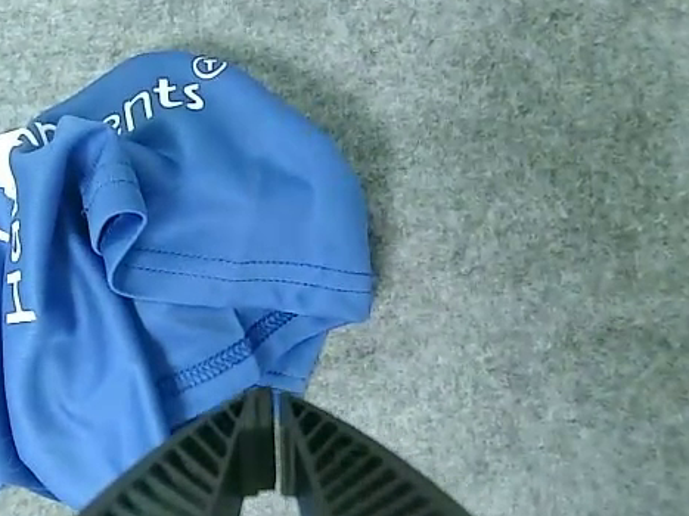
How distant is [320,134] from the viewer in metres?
0.23

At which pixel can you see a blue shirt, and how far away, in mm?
(121, 248), 207 mm

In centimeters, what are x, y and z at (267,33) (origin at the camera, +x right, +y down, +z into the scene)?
(-3.1, -8.9, 27.0)

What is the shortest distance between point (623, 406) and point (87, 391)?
201 millimetres

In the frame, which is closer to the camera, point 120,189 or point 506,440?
point 120,189

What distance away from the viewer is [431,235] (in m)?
0.27

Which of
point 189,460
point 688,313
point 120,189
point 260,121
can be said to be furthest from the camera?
point 688,313

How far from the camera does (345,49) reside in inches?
10.57

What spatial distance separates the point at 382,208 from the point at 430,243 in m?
0.02

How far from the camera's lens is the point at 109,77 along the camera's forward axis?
0.801 ft

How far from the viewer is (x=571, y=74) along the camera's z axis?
10.39 inches

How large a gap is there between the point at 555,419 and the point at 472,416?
32 mm

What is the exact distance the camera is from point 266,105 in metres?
0.23

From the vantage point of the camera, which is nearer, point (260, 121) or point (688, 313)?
point (260, 121)

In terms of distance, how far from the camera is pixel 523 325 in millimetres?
264

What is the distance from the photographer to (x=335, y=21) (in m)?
0.27

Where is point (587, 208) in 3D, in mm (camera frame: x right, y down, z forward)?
(93, -19, 263)

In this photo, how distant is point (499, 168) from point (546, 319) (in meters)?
0.06
